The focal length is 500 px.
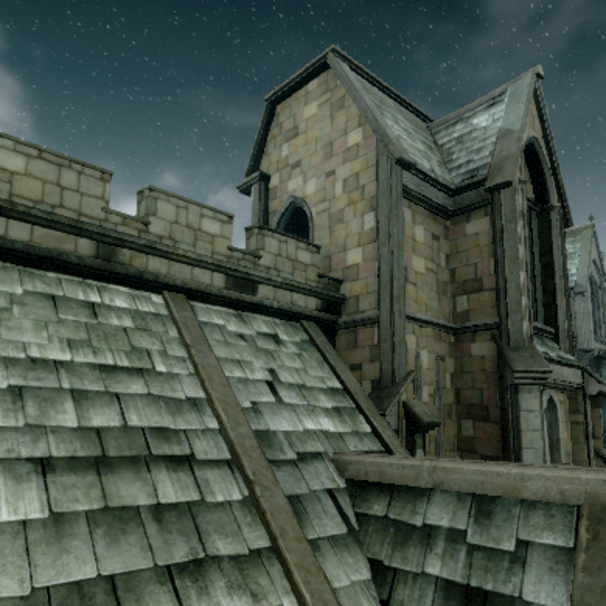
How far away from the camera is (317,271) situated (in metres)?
14.0

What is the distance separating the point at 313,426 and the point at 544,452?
21.4 ft

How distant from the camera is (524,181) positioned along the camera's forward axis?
15.0m

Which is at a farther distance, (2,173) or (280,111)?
(280,111)

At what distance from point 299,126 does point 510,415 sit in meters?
11.2

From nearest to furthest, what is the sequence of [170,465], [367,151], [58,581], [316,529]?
[58,581], [170,465], [316,529], [367,151]

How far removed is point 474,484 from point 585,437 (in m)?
9.91

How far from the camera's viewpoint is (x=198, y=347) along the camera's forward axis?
31.4ft

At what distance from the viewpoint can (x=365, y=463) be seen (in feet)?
28.4

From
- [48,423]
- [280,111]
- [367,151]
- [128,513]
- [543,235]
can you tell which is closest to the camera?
[128,513]

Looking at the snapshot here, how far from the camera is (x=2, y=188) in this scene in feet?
28.1

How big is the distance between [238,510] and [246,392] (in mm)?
2794

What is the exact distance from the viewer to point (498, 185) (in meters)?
14.4

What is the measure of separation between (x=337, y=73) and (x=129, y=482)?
537 inches

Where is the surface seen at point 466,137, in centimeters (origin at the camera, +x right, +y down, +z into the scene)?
(521, -525, 1706)

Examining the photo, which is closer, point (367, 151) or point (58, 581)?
point (58, 581)

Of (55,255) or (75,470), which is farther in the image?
(55,255)

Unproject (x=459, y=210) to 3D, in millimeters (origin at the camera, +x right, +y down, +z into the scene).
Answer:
(4562, -2670, 15452)

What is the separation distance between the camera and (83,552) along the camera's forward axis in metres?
5.23

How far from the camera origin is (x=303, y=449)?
9038 millimetres

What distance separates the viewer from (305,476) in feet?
27.8

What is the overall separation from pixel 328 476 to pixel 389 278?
232 inches

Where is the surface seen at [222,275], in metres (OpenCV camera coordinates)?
(-1.90, -0.61, 11.61)
